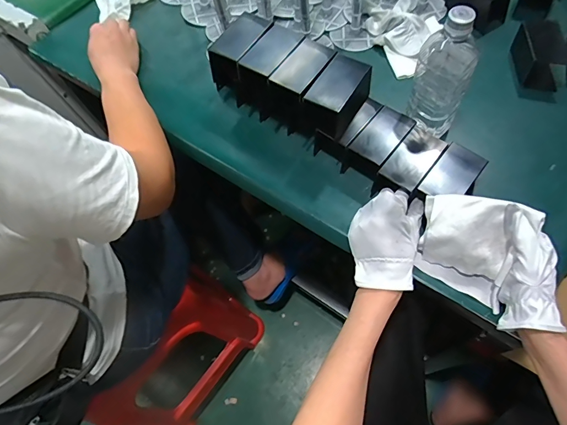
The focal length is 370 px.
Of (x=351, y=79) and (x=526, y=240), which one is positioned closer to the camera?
(x=526, y=240)

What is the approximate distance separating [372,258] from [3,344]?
41.0 cm

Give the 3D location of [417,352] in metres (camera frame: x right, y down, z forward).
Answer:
(0.211, 0.221, 0.570)

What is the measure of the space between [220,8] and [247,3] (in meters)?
0.146

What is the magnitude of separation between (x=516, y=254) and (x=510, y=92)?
333mm

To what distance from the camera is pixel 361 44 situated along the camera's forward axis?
67.5cm

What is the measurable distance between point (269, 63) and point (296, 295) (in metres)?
0.835

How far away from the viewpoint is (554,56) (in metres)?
0.542

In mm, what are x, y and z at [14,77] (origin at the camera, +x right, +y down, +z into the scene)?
(-667, -338, 996)

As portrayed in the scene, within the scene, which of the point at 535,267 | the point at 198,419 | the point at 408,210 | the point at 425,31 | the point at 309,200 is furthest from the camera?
the point at 198,419

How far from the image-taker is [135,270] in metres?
0.629

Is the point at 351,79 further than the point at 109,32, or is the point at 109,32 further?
the point at 109,32

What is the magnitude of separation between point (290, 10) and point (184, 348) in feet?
3.252

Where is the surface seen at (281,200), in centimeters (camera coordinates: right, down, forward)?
(-0.1, -1.8, 56.0)

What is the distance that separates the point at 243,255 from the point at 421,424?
580 mm

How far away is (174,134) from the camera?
0.638 m

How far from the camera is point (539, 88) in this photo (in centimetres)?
58.9

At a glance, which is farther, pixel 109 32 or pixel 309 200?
pixel 109 32

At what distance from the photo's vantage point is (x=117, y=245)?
0.634m

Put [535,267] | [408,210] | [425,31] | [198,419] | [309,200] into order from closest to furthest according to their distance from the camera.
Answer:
[535,267]
[408,210]
[309,200]
[425,31]
[198,419]

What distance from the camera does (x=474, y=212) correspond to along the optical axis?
0.430 meters

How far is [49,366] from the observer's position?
51.3cm

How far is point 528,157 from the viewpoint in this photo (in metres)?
0.543
